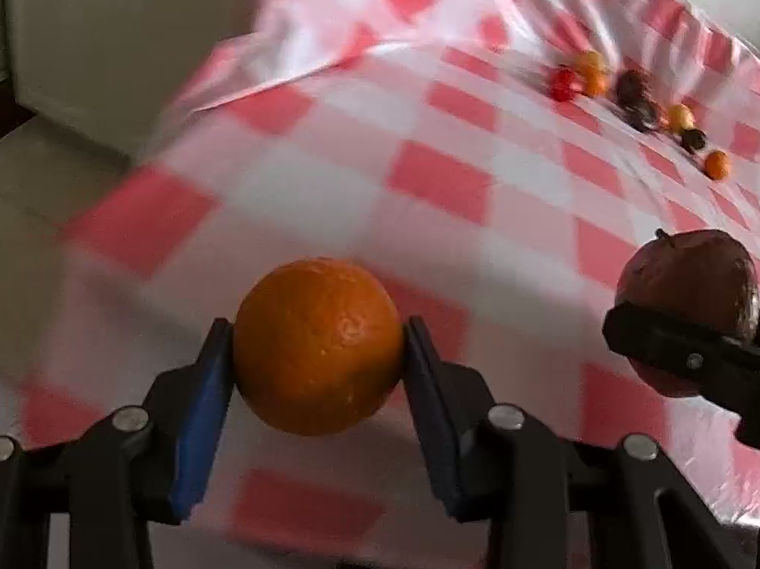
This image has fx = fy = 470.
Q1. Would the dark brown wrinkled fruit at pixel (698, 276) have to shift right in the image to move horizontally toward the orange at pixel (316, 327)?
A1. no

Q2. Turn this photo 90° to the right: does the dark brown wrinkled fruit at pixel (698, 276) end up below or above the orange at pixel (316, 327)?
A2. below

